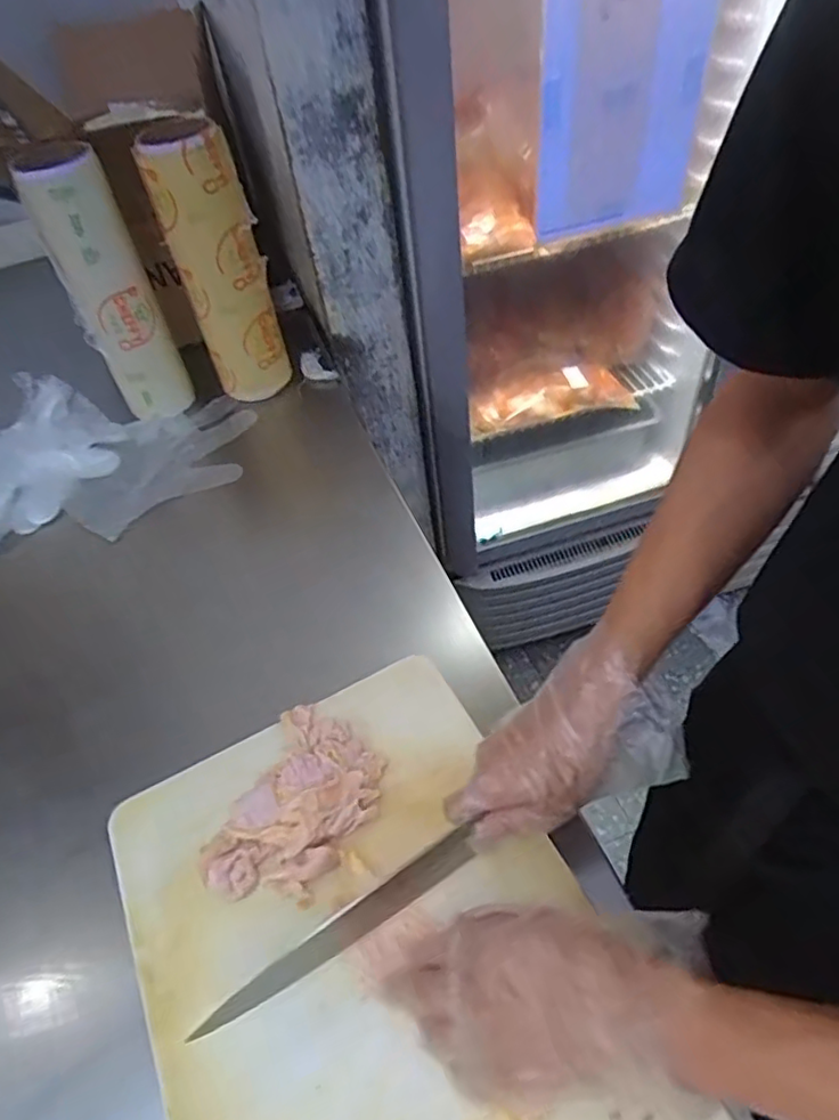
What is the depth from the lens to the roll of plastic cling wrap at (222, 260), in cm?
83.5
